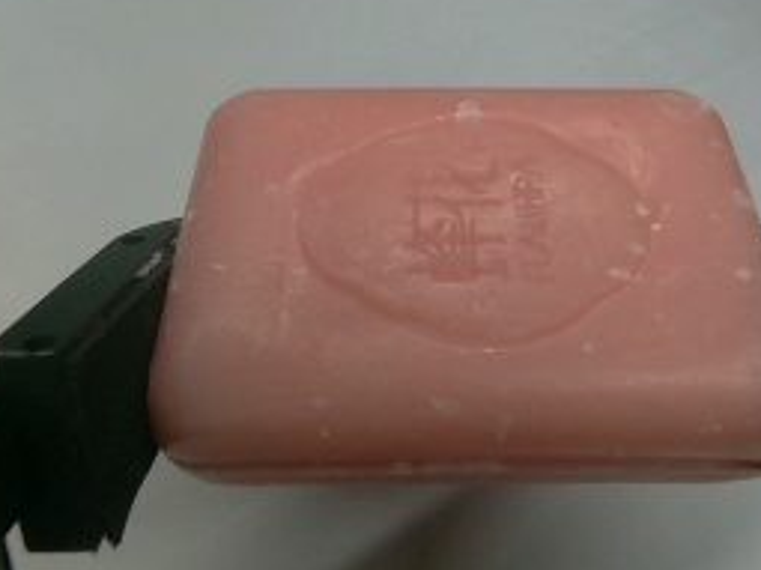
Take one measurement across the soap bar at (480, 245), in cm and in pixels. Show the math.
Real size ≈ 4.6 cm
Edges: (480, 91), (480, 478)
Apparent size = 478 − 91 = 387 px
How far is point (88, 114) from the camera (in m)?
0.18
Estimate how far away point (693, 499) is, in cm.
13.3
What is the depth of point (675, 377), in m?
0.07
